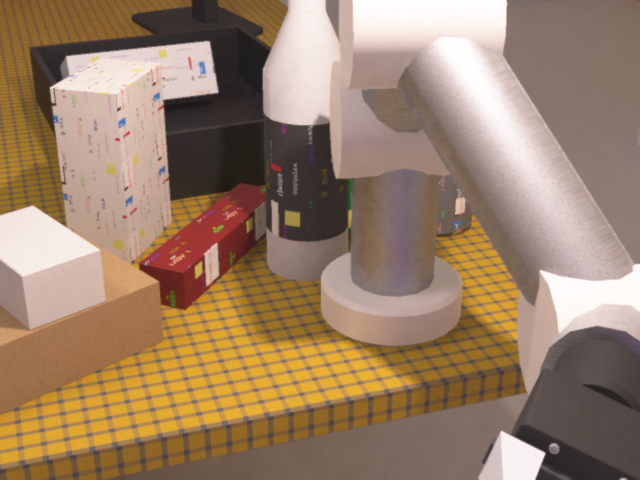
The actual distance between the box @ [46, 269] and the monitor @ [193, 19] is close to 110 centimetres.
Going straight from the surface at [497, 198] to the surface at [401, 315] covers 19 centimetres.
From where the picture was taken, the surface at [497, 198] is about 62 centimetres away.
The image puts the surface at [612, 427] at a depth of 48 centimetres.
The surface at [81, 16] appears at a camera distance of 179 centimetres.
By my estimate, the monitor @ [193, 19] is 173 centimetres from the camera.
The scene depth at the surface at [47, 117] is 127 centimetres.
